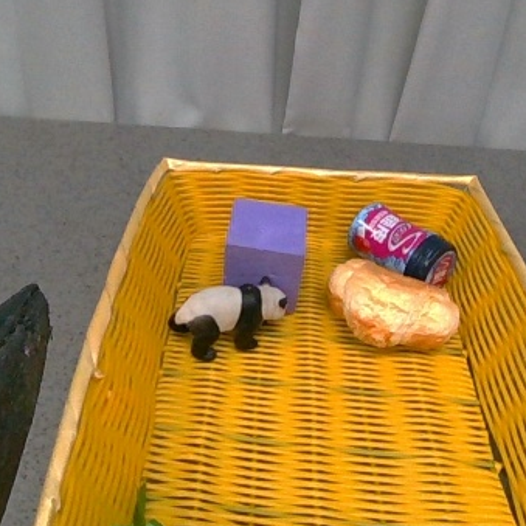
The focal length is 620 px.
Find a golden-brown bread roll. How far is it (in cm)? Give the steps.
Position in the image: (390, 307)
Edge pixels: (329, 288), (453, 334)
Size in pixels = √((453 - 329)² + (334 - 288)²) = 132 px
True size ≈ 9.1 cm
Distance from the camera = focal length × true size / size in pixels = 620 × 9.1 / 132 = 42.7 cm
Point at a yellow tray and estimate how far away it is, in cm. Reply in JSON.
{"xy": [314, 442], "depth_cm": 38.8}
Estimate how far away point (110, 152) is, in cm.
68.2
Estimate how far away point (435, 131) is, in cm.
72.2
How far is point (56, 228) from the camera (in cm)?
56.7
